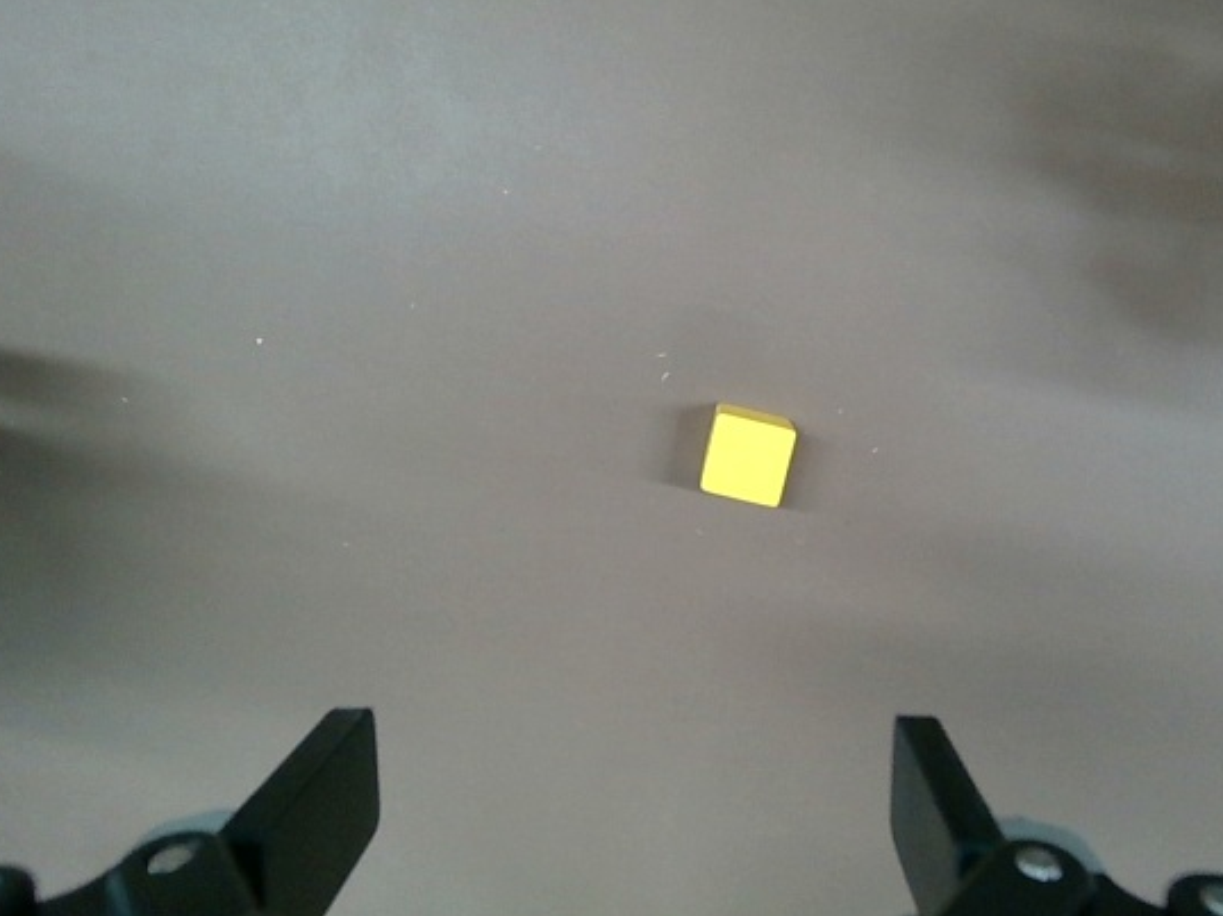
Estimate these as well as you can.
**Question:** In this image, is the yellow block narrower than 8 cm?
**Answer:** yes

